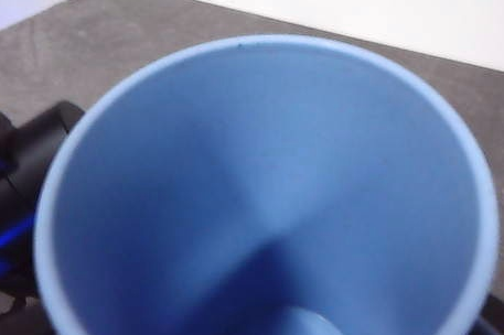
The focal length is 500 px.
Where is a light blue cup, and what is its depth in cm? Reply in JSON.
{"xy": [264, 230], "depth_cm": 14.2}
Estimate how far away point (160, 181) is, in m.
0.11
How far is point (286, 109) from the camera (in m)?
0.12
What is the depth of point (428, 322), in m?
0.09
